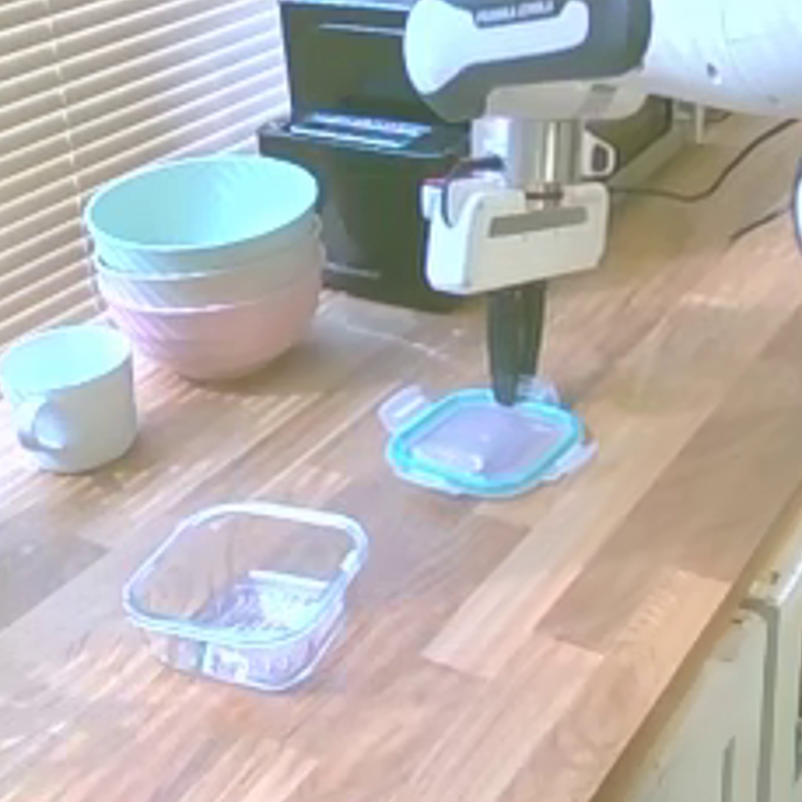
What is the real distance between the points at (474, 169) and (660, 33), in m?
0.281
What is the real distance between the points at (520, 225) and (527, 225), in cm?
0.9
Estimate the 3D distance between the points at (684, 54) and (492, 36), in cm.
14.8
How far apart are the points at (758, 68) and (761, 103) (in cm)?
2.8
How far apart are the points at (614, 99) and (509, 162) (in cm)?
11.0
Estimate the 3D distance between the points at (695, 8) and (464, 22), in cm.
18.6
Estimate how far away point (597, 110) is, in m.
0.936
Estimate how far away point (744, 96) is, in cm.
73.1
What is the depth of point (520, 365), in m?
1.075
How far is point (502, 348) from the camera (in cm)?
107.2
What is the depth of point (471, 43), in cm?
85.6
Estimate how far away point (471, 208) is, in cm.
98.0
